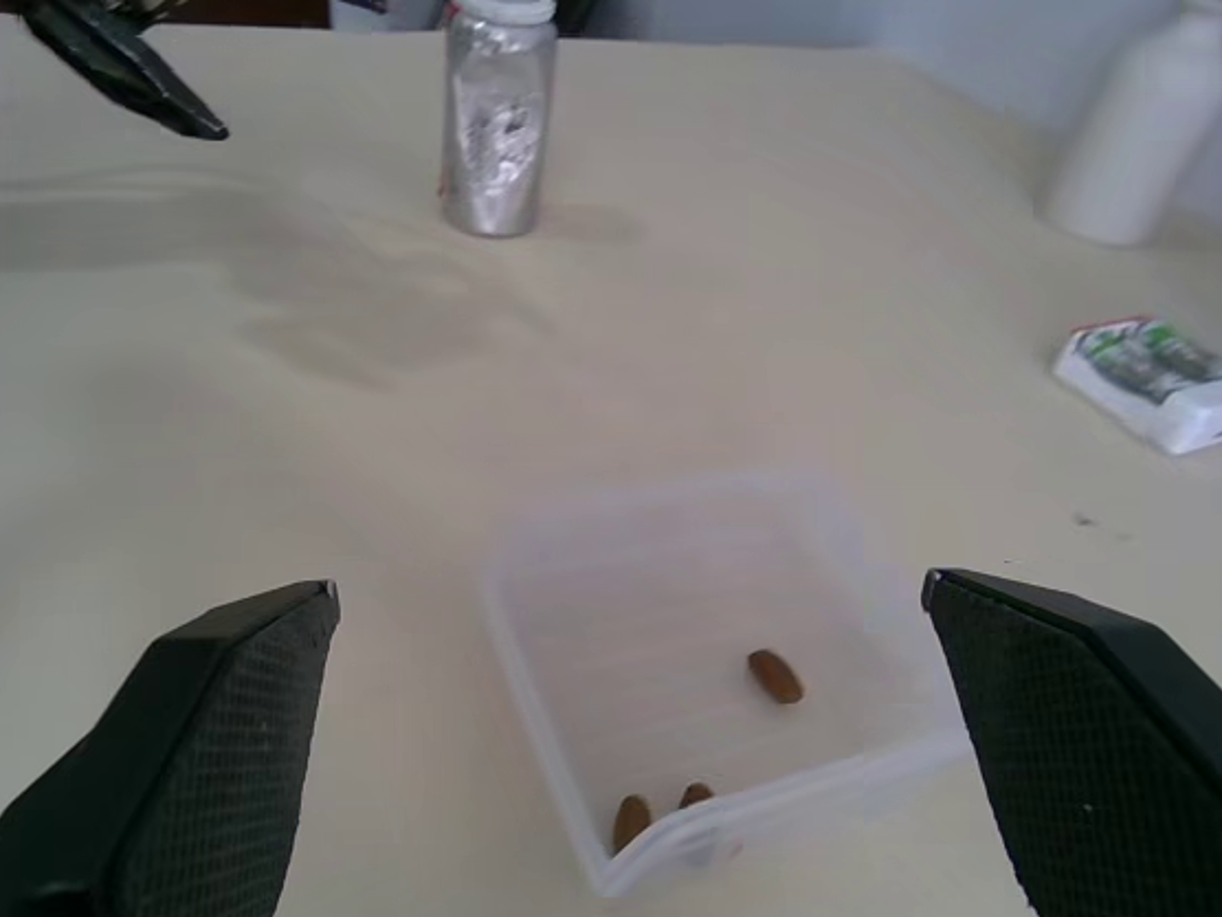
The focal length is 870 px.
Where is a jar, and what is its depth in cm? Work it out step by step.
Pixel: (495, 122)
Endpoints: (444, 116), (548, 119)
Apparent span = √((548 − 444)² + (119 − 116)²) = 104 px
True span ≈ 5.2 cm
Depth = focal length × true span ÷ apparent span = 870 × 5.2 ÷ 104 = 43.5 cm
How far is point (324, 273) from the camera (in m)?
0.428
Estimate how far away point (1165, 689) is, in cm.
6.7
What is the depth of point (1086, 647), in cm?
7.3
